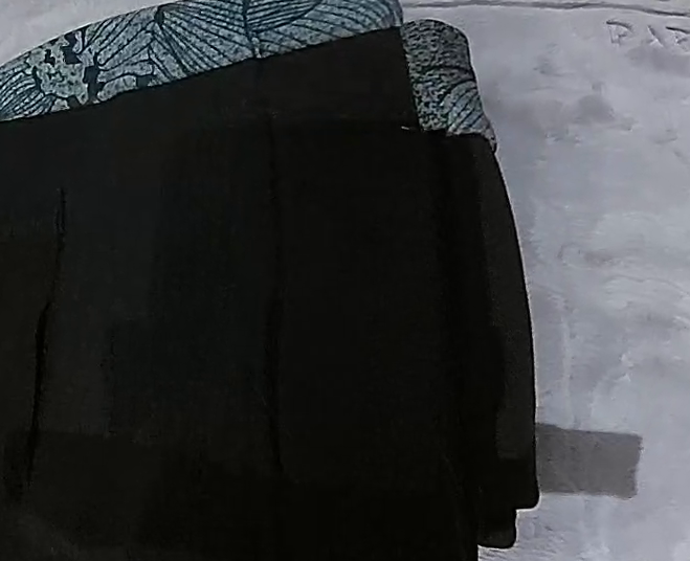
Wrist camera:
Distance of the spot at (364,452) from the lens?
about 5.4 inches
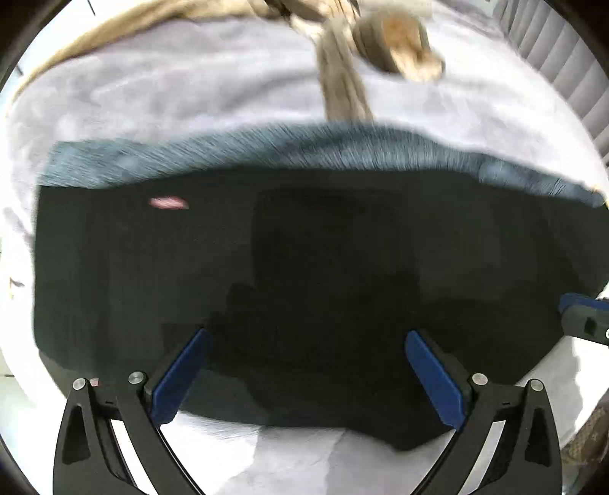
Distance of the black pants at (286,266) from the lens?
about 4.9 inches
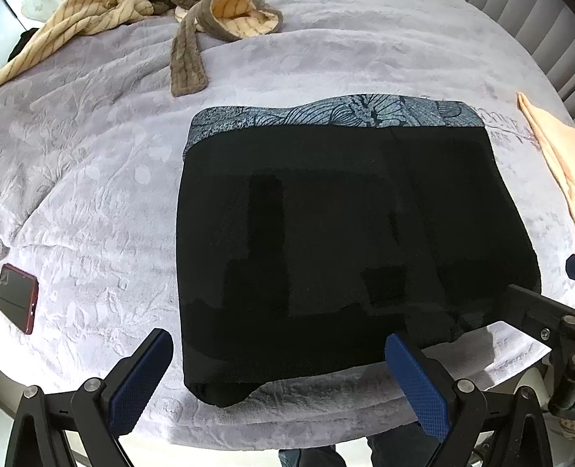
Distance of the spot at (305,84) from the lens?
about 10.2 inches
